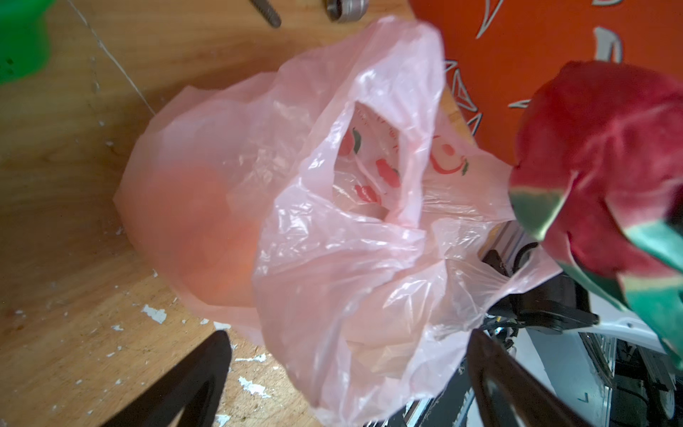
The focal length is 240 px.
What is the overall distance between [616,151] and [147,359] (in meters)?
0.337

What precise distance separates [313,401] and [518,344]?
525mm

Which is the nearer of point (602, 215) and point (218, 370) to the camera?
point (218, 370)

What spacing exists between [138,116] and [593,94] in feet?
1.133

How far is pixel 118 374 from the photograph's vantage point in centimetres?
18.9

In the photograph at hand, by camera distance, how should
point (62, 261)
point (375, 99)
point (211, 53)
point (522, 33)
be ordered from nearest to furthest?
1. point (375, 99)
2. point (62, 261)
3. point (211, 53)
4. point (522, 33)

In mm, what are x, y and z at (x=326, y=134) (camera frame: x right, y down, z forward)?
(-10, -31, 113)

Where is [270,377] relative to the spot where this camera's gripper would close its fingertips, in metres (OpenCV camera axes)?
(-0.076, 0.111, 0.147)

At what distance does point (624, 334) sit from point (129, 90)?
629 millimetres

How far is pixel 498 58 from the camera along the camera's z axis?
530 mm

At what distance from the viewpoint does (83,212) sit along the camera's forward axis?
198mm

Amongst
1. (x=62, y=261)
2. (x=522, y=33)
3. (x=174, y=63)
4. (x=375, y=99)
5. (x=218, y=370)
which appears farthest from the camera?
(x=522, y=33)

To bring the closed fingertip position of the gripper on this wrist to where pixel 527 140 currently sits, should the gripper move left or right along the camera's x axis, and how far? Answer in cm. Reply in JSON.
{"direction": "right", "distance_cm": 10.6}

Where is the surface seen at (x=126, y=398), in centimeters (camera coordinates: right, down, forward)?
(-17.3, 14.2, 18.8)

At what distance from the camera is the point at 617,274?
13.1 cm

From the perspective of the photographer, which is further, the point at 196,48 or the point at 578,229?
the point at 196,48

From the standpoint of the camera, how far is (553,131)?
5.04 inches

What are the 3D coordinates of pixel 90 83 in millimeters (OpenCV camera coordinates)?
(-234, -104, 218)

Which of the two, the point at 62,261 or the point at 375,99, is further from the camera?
the point at 62,261

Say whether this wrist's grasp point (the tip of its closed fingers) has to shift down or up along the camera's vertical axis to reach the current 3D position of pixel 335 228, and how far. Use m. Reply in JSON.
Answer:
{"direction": "up", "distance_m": 0.040}

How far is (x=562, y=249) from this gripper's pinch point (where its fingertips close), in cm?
13.6

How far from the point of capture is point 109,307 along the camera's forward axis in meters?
0.194

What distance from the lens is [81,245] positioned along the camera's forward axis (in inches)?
7.60

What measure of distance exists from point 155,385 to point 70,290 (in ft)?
0.657

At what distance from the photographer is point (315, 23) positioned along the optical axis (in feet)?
1.237

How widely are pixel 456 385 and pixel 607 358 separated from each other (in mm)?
668

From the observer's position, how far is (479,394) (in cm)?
8.7
